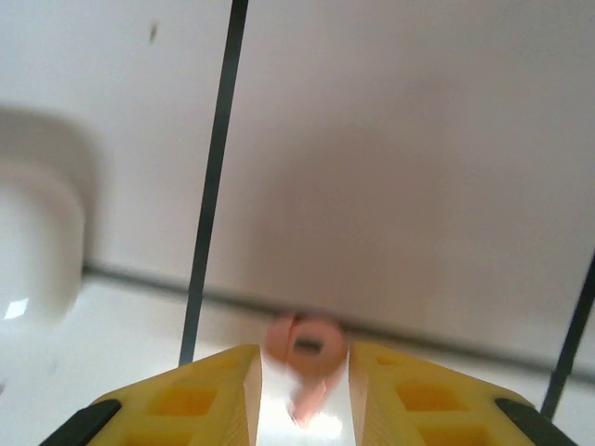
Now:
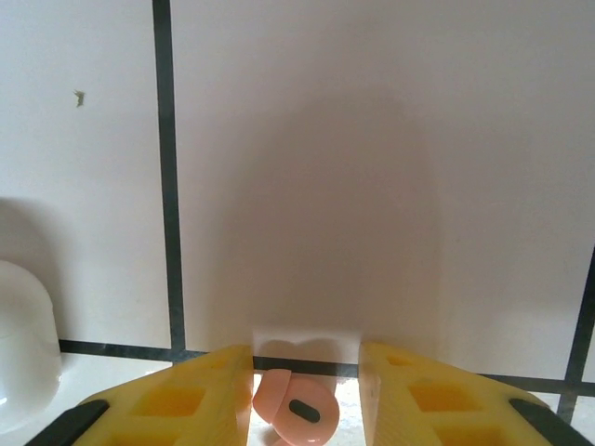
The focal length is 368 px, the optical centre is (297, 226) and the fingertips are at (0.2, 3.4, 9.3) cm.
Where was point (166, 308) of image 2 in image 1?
[192, 253]
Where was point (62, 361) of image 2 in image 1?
[82, 283]
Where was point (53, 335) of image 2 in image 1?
[80, 254]
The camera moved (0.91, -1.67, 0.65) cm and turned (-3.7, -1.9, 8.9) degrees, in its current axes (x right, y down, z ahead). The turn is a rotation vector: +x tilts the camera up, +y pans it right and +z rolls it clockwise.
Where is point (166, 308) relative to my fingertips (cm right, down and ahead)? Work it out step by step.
Match in image 1: (192, 253)
Lens distortion: small
Without the rotation = (192, 253) rotated by (3.7, 1.9, -8.9) degrees = (209, 244)
Disparity in y = 244 - 308 = -64 px
Pixels from centre = 244 - 226 = 18 px
Depth = (focal length * move down - pixels from centre * move ahead) / disparity = (368 * (-1.67) - 18 * 0.65) / (-64) = (-614.56 - 11.7) / (-64) = -626.26 / (-64) = 9.8 cm
Right of the camera = (x - centre x) * depth / focal length = (166 - 297) * 9.8 / 368 = -3.5 cm
Down from the camera = (y - centre y) * depth / focal length = (308 - 226) * 9.8 / 368 = 2.2 cm
From the fingertips = (right, down, depth) - fingertips = (-3.5, 2.2, 9.8) - (0.2, 3.4, 9.3) = (-3.7, -1.2, 0.5) cm
Between the fingers? maybe
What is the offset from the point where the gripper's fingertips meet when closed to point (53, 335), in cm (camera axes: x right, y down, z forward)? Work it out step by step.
Match in image 1: (80, 254)
Lens distortion: small
Without the rotation = (80, 254) rotated by (3.7, 1.9, -8.9) degrees = (102, 261)
Disparity in y = 261 - 335 = -74 px
Pixels from centre = 261 - 226 = 35 px
Depth = (focal length * move down - pixels from centre * move ahead) / disparity = (368 * (-1.67) - 35 * 0.65) / (-74) = (-614.56 - 22.75) / (-74) = -637.31 / (-74) = 8.6 cm
Right of the camera = (x - centre x) * depth / focal length = (53 - 297) * 8.6 / 368 = -5.7 cm
Down from the camera = (y - centre y) * depth / focal length = (335 - 226) * 8.6 / 368 = 2.5 cm
From the fingertips = (right, down, depth) - fingertips = (-5.7, 2.5, 8.6) - (0.2, 3.4, 9.3) = (-5.9, -0.9, -0.7) cm
Between the fingers? no
